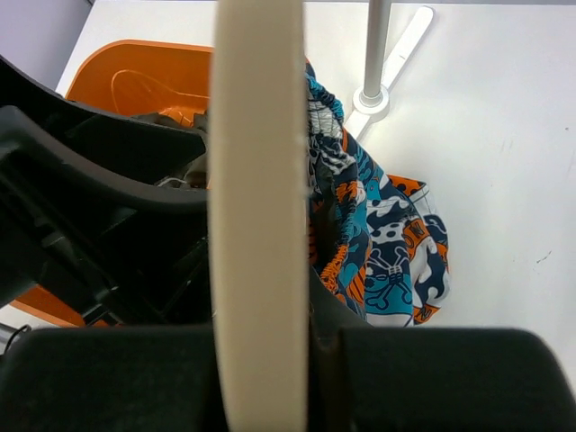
[request] I need to know which of point (529, 160) and point (36, 229) is farther from the camera.
[reply] point (529, 160)
[request] I need to know which of point (397, 370) and point (443, 135) is farther from the camera.
[reply] point (443, 135)
[request] I need to know which of point (180, 175) and point (127, 129) is farther from the camera.
[reply] point (180, 175)
[request] Depth estimate for point (202, 231), please. (Unit: centimeters) Digits only.
[reply] 13.9
[request] Please determine how far apart point (202, 231) and point (443, 135) are. (Unit: centimeters) Digits only.
[reply] 48.7
[request] How far off is point (36, 229) from point (529, 160), in centimeters? Digits only.
[reply] 56.7
[request] How far would I have to move to get from point (127, 129) to point (180, 175) in a straight line, in centimeters? Digits only.
[reply] 26.4
